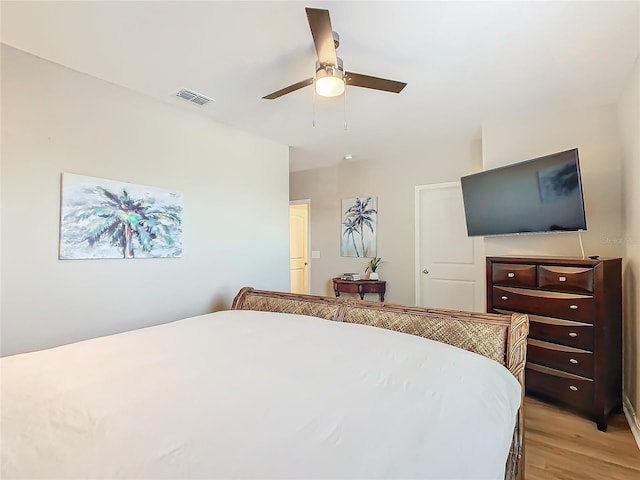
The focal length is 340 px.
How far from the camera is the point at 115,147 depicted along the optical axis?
2617 mm

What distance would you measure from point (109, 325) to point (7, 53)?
6.16ft

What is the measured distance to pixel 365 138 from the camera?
387 cm

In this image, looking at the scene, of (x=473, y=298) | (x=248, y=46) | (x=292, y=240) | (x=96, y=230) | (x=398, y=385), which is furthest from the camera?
(x=292, y=240)

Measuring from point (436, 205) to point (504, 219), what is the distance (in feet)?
4.01

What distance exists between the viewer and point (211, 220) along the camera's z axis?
3.34 meters

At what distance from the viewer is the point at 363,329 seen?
6.07 feet

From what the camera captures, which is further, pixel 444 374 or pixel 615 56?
pixel 615 56

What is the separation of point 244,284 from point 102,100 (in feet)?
6.76

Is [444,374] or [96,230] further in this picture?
[96,230]

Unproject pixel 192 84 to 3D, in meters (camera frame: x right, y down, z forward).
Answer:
(-0.97, -1.18, 2.58)

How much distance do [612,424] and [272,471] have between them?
2797 millimetres

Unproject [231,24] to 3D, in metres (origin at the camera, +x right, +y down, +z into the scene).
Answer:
(-0.49, -1.20, 1.89)

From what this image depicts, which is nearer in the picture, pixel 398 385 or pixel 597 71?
pixel 398 385

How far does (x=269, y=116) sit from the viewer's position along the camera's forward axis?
3.22 meters

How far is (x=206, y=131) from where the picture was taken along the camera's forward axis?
3.28m

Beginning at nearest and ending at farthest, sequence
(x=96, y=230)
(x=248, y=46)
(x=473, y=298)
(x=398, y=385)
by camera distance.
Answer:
(x=398, y=385), (x=248, y=46), (x=96, y=230), (x=473, y=298)

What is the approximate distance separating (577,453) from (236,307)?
246 cm

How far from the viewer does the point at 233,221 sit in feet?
11.7

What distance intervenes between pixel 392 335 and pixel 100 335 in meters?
2.14

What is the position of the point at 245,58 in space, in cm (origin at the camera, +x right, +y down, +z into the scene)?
(-49, -118, 222)

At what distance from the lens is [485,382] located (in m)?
1.28

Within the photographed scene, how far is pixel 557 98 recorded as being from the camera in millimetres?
2809
